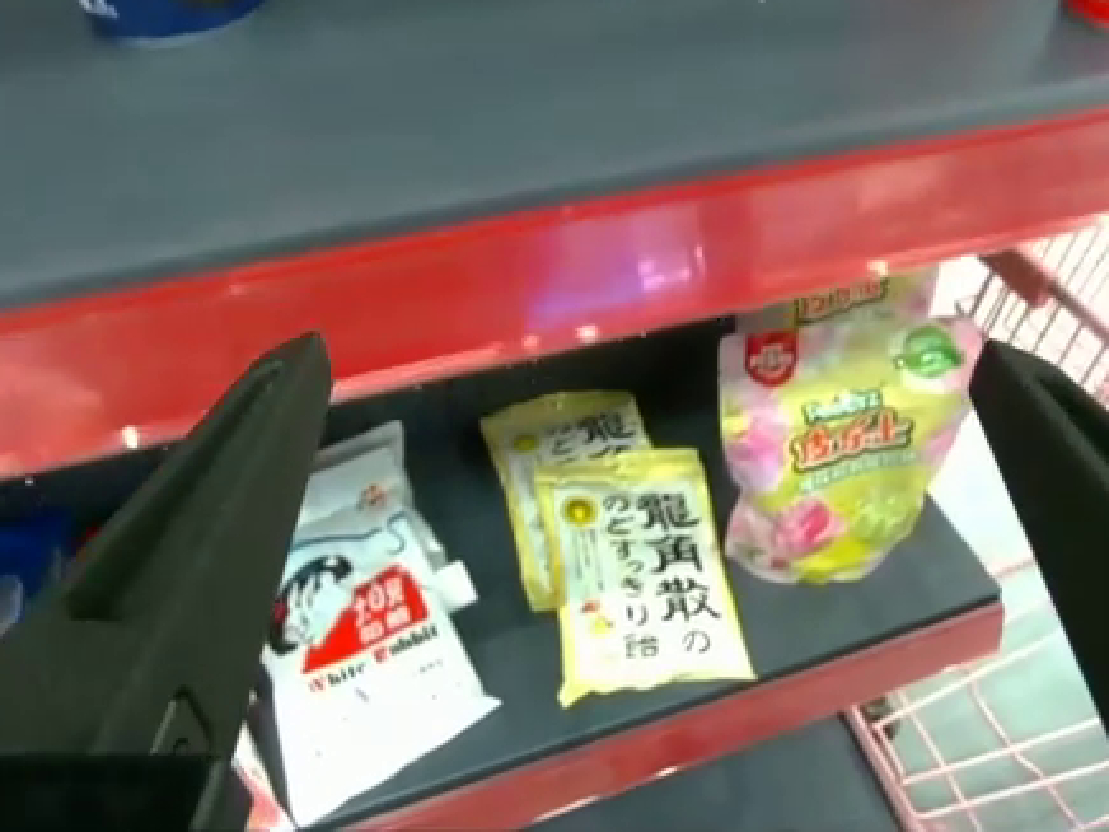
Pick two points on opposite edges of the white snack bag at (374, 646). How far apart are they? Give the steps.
Real span ≈ 11.7 cm
Edge pixels: (270, 689), (447, 617)
Span in pixels = √((447 − 270)² + (689 − 617)²) = 191 px
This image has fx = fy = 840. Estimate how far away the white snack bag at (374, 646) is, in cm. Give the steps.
Distance from the camera = focal length × real span ÷ span in pixels = 840 × 11.7 ÷ 191 = 51.5 cm
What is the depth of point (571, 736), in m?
0.54
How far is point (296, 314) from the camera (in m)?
0.22
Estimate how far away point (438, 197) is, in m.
0.23
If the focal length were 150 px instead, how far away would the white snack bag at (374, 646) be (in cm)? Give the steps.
Distance from the camera = focal length × real span ÷ span in pixels = 150 × 11.7 ÷ 191 = 9.2 cm
